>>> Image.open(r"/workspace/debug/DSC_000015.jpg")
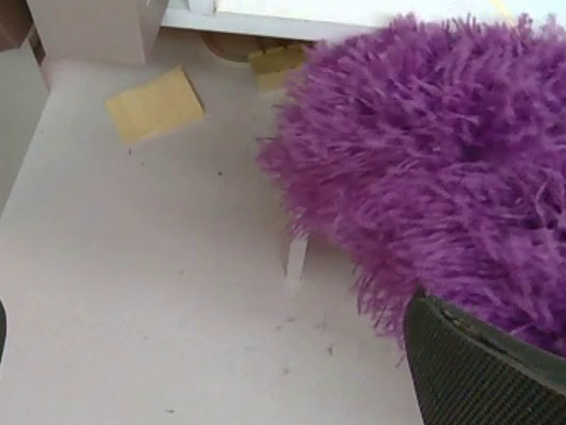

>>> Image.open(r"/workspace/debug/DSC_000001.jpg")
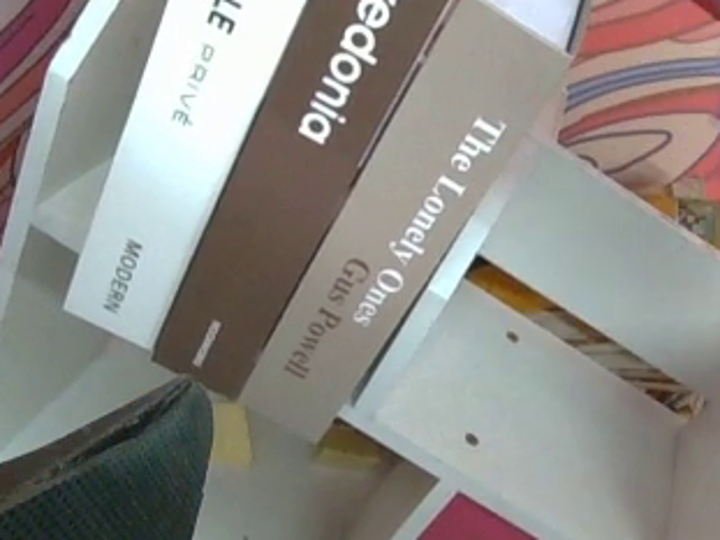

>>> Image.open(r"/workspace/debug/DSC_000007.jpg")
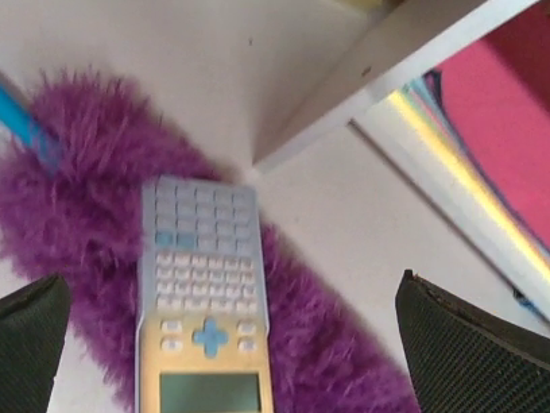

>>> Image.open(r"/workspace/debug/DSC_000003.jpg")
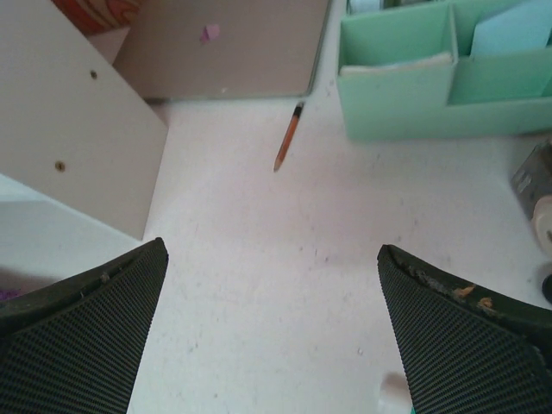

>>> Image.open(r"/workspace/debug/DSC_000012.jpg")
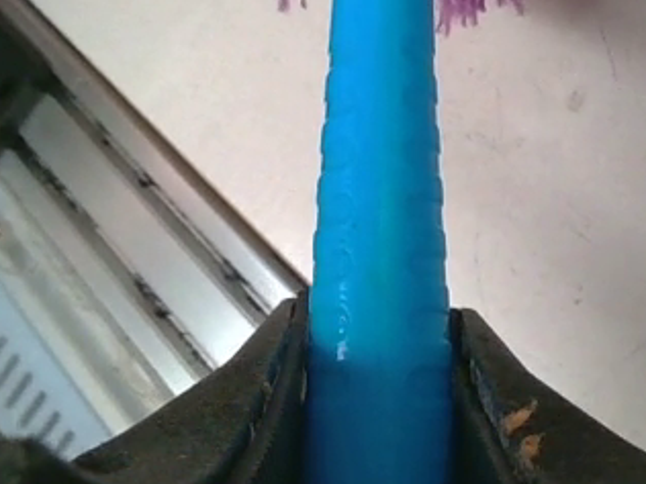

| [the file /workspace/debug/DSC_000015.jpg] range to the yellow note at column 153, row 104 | 55.8 centimetres |
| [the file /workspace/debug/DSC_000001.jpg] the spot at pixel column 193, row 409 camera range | 14.4 centimetres |
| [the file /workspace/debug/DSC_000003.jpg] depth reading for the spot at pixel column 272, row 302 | 30.0 centimetres |
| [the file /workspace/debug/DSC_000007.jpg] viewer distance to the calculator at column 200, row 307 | 30.0 centimetres |
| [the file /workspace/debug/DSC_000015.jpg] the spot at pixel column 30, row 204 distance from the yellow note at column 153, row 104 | 13.7 centimetres |
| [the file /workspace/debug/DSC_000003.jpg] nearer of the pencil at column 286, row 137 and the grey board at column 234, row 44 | the pencil |
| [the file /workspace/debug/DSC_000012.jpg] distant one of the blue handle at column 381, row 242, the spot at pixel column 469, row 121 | the spot at pixel column 469, row 121 |
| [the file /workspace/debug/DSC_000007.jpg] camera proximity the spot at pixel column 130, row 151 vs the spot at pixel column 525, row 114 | the spot at pixel column 130, row 151 |
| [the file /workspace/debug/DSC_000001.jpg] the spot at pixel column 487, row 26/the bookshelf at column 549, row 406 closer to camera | the spot at pixel column 487, row 26 |
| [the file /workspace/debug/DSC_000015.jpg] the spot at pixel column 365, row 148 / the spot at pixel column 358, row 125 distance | 1.0 centimetres |
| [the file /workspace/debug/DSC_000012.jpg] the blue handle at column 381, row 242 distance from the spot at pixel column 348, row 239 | 0.5 centimetres |
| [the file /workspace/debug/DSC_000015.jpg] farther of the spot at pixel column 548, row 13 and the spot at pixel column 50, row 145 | the spot at pixel column 50, row 145 |
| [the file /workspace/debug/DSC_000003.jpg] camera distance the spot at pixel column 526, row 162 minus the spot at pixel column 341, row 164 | -8.4 centimetres |
